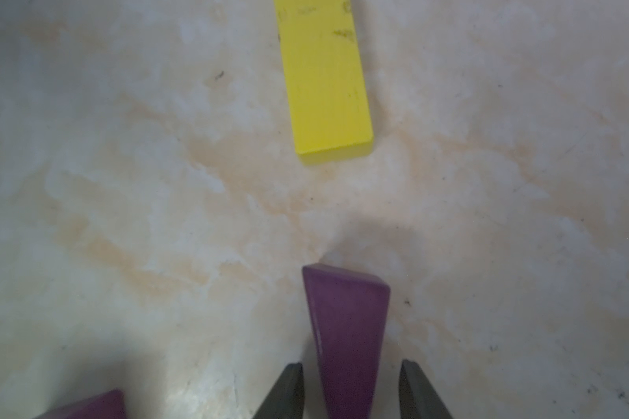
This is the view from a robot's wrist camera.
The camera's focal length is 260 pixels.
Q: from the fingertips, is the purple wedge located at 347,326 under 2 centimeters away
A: No
